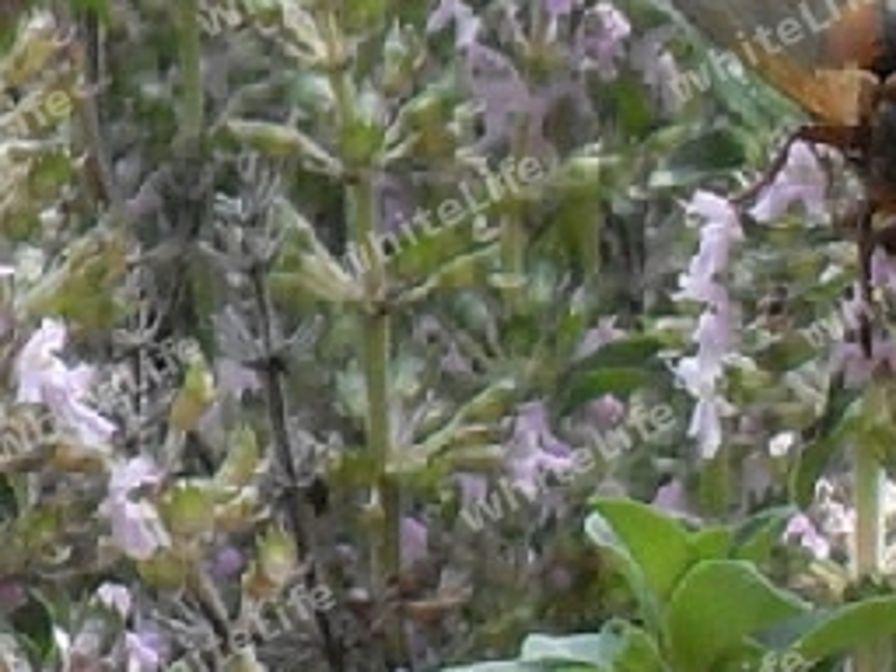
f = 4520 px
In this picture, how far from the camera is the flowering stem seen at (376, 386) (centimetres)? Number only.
18.0

